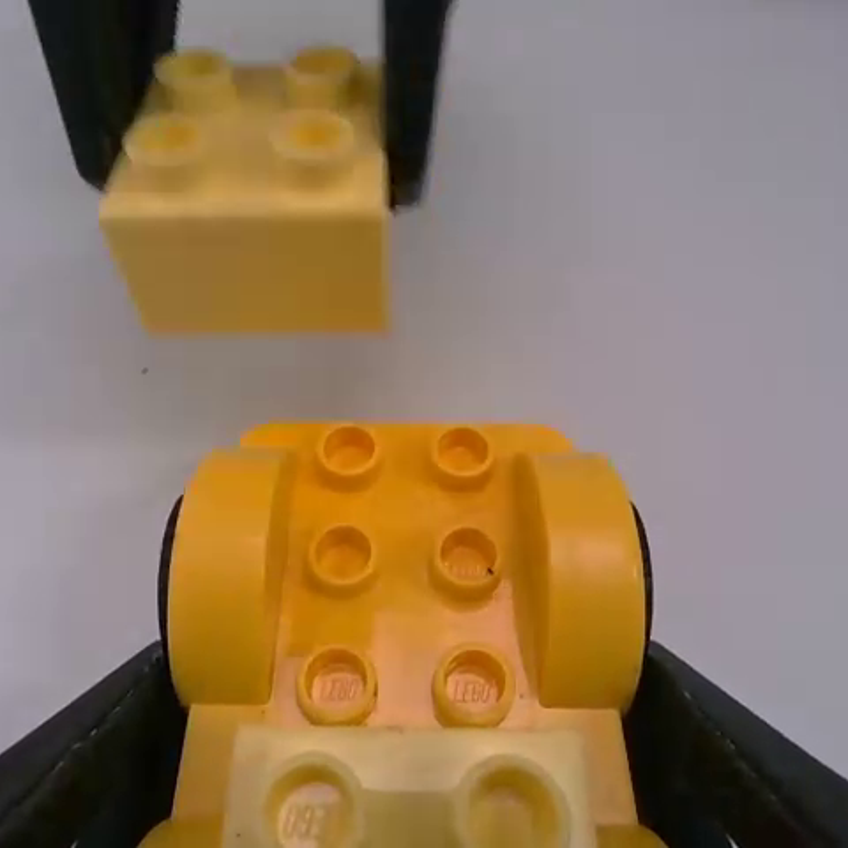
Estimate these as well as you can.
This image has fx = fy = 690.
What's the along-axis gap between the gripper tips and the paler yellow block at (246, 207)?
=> 0.8 cm
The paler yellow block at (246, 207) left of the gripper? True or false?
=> true
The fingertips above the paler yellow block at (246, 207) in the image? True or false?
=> false
